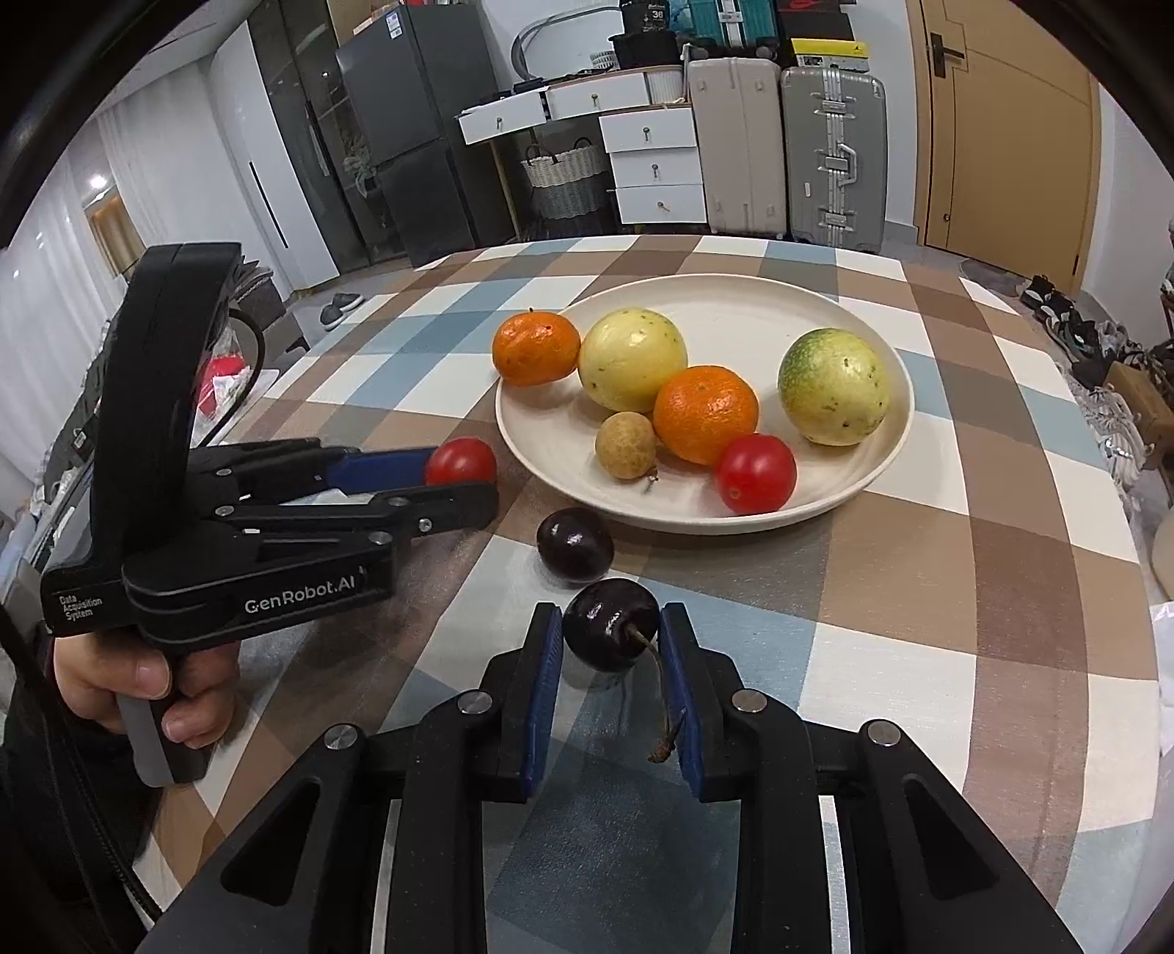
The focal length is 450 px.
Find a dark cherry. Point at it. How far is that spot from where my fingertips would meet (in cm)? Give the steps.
Where the fingertips would meet: pixel (611, 632), depth ≈ 12.9 cm
Dark cherry: pixel (610, 633), depth ≈ 11.6 cm
Ahead = object depth − fingertip depth = 11.6 − 12.9 = -1.3 cm
Right of the fingertips ≈ -0.1 cm
Down from the fingertips ≈ -0.4 cm
Straight-line distance = √(ahead² + right² + down²) = √((-1.3)² + (-0.1)² + (-0.4)²) = 1.4 cm
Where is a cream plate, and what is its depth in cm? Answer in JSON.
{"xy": [734, 301], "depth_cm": 25.1}
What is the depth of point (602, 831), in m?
0.107
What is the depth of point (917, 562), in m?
0.141
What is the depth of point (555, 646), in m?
0.104
